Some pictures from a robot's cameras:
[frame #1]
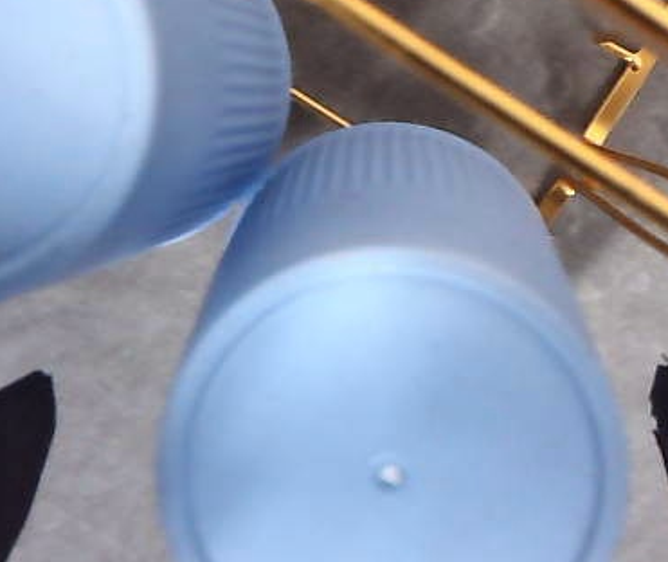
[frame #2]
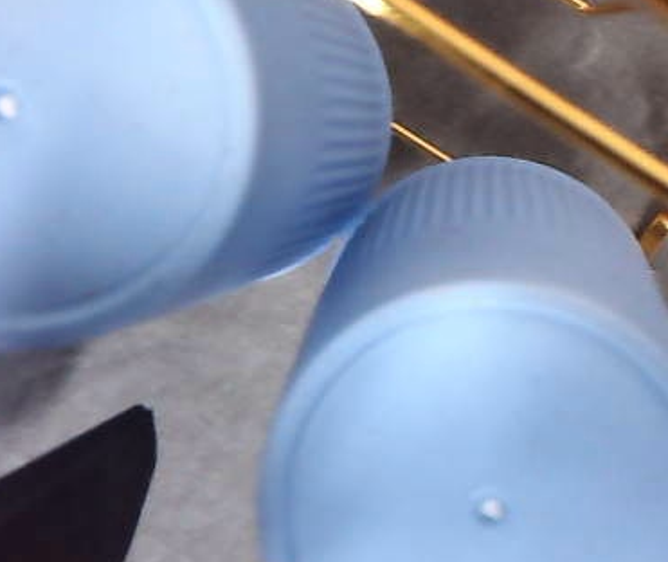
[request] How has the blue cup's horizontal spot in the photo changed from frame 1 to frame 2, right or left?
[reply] right
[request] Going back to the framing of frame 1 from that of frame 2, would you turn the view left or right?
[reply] right
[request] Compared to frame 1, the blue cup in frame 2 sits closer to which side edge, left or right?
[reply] right
